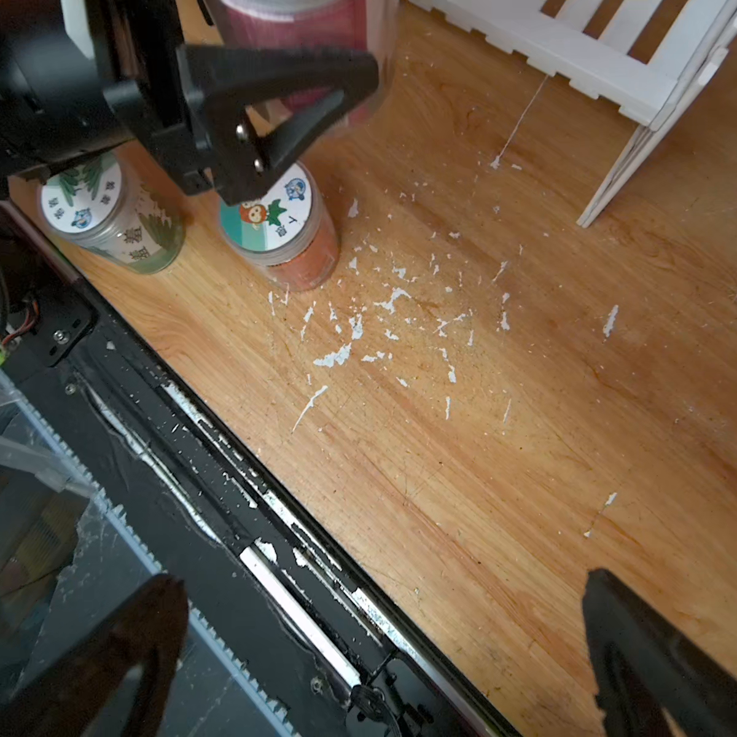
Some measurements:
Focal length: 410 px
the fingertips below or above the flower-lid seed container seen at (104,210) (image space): Below.
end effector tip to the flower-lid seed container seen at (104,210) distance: 374 mm.
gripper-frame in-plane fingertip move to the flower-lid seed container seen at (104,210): Left by 231 mm, then up by 38 mm.
